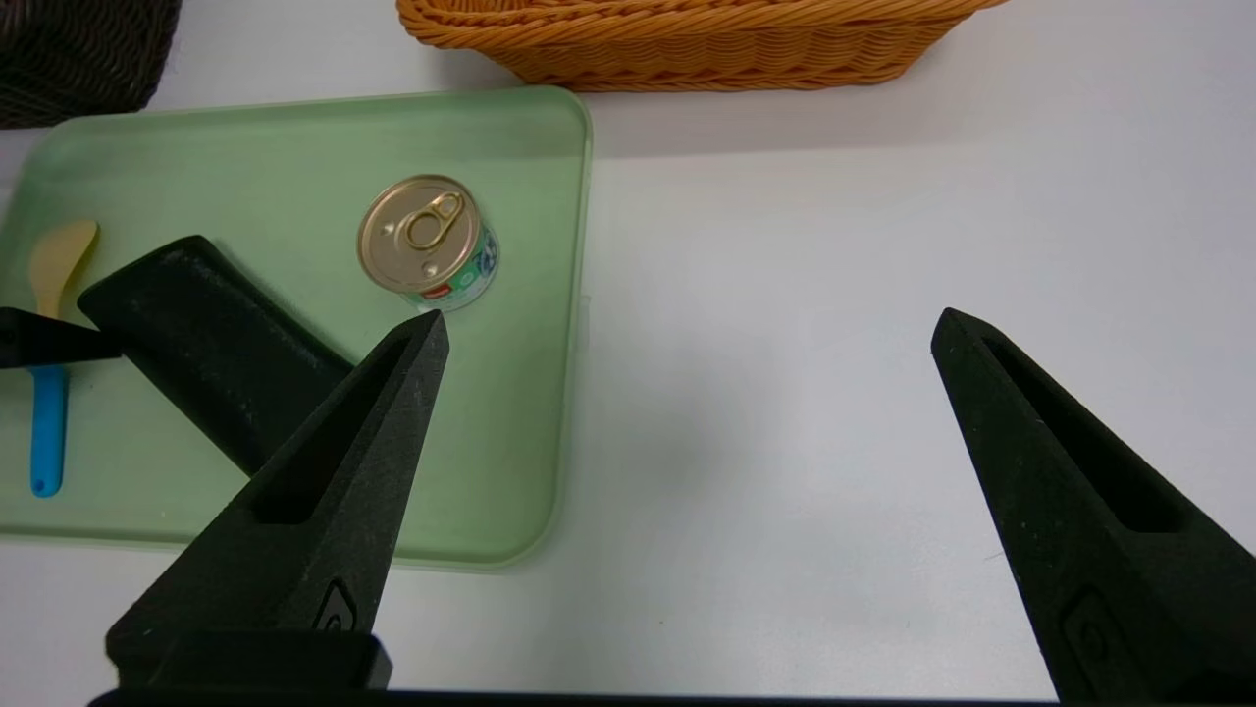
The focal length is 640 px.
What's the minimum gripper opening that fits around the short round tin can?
0.063 meters
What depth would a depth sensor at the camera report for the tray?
0.396 meters
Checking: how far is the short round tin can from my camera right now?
0.323 meters
